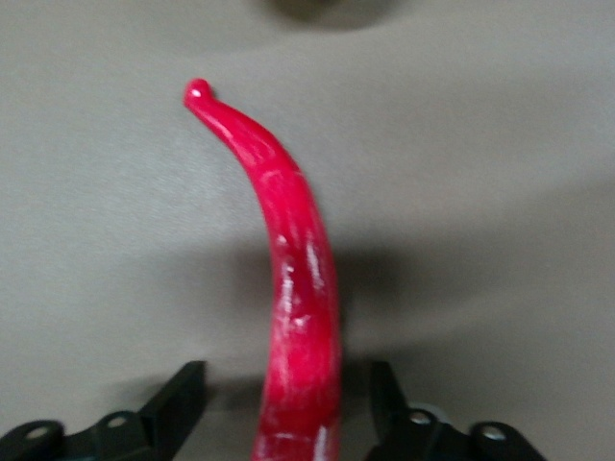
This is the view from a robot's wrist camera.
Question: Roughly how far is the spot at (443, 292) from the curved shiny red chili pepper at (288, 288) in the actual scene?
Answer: 6.9 centimetres

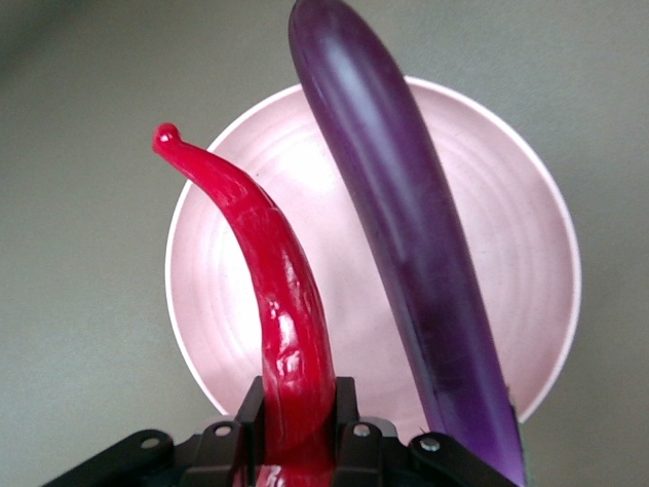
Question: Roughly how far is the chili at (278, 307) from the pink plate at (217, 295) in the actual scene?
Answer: 9.1 centimetres

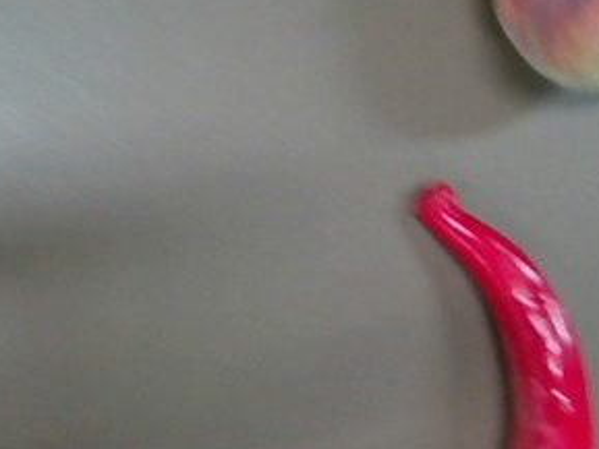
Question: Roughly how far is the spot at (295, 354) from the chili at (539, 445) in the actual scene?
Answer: 8.4 centimetres

